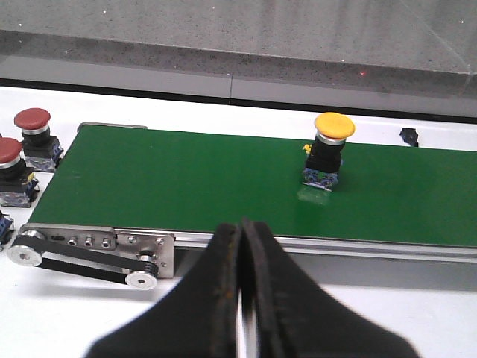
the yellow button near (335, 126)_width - 38 mm
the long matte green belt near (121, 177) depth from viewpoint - 371 mm
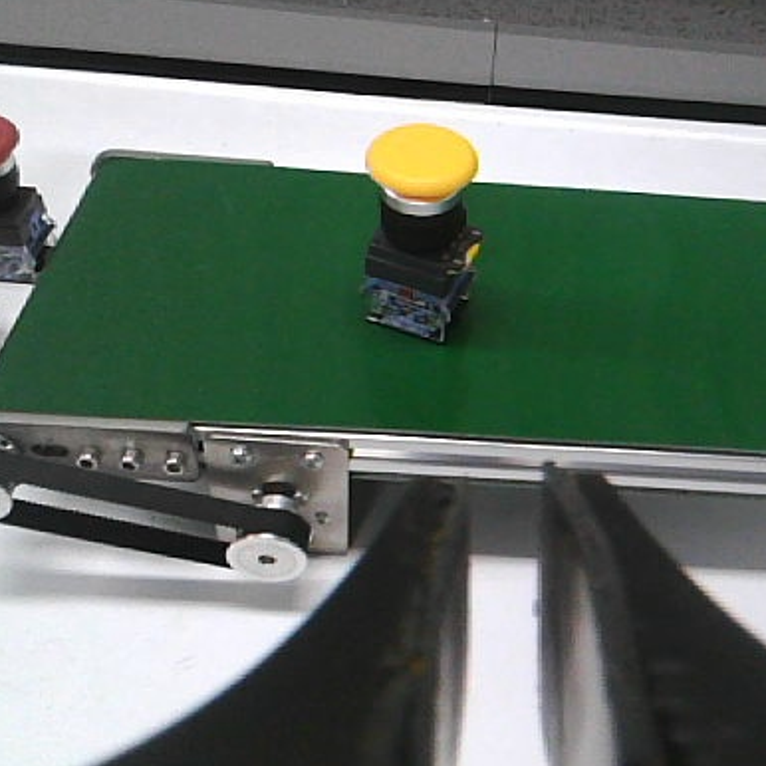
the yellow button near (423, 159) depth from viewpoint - 331 mm
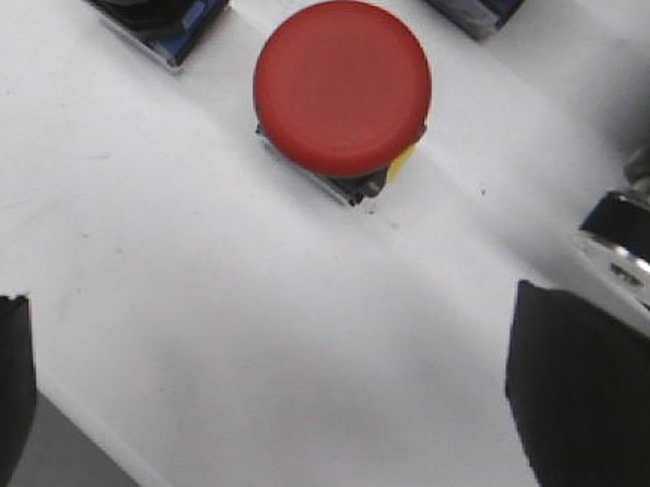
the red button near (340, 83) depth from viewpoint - 156 mm
